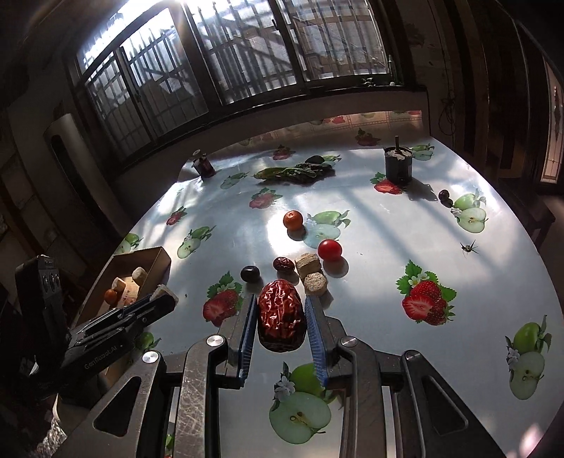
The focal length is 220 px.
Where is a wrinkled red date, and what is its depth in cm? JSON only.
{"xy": [282, 326], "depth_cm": 10.7}
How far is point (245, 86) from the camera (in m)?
1.173
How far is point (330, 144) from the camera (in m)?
0.598
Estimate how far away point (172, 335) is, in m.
0.271
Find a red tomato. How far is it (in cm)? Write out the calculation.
Location: (330, 250)
Edges: (317, 250), (342, 250)
Apparent span = 342 - 317 = 25 px
True span ~ 3.3 cm
Distance from the camera = focal length * true span / apparent span = 220 * 3.3 / 25 = 29.0 cm
